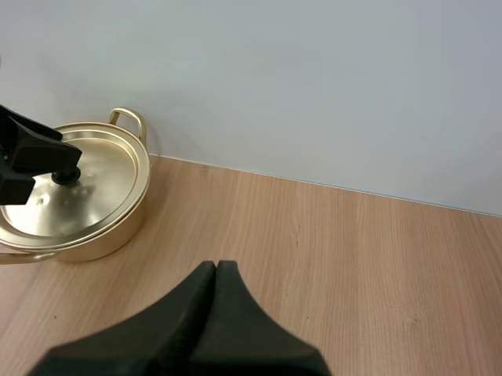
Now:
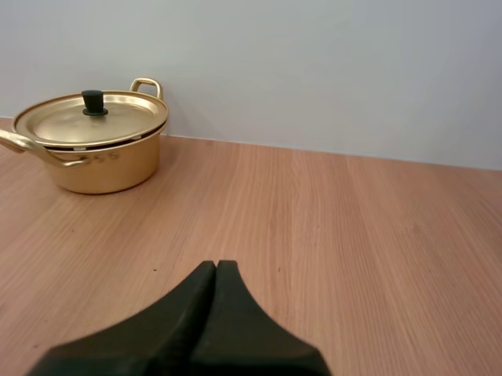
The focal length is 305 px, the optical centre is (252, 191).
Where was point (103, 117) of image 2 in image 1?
[77, 182]
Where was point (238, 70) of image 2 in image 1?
[234, 103]
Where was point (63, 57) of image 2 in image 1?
[27, 72]
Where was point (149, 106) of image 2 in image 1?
[129, 152]
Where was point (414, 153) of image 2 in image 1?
[437, 198]
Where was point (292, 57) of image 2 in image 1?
[302, 96]
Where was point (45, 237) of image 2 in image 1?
[27, 327]
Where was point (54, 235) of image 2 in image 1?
[37, 324]
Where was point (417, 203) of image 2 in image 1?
[424, 279]
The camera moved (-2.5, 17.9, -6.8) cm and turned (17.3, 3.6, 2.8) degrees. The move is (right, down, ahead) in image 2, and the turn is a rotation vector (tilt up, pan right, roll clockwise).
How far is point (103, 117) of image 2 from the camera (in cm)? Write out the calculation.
Same point in image 1: (77, 182)
Lens distortion: small
Corrected for the turn = (77, 182) rotated by (-17.3, -3.6, -2.8) degrees = (44, 288)
Parallax in y = 288 - 117 = 171 px
Pixels from centre = 288 - 191 = 97 px
Depth = (focal length * move down - pixels from centre * move ahead) / parallax = (305 * 17.9 - 97 * (-6.8)) / 171 = (5459.5 - (-659.6)) / 171 = 6119.1 / 171 = 35.8 cm
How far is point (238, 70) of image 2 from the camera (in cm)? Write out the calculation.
Same point in image 1: (234, 103)
Lens distortion: small
Corrected for the turn = (234, 103) rotated by (-17.3, -3.6, -2.8) degrees = (214, 199)
Parallax in y = 199 - 70 = 129 px
Pixels from centre = 199 - 191 = 8 px
Depth = (focal length * move down - pixels from centre * move ahead) / parallax = (305 * 17.9 - 8 * (-6.8)) / 129 = (5459.5 - (-54.4)) / 129 = 5513.9 / 129 = 42.7 cm
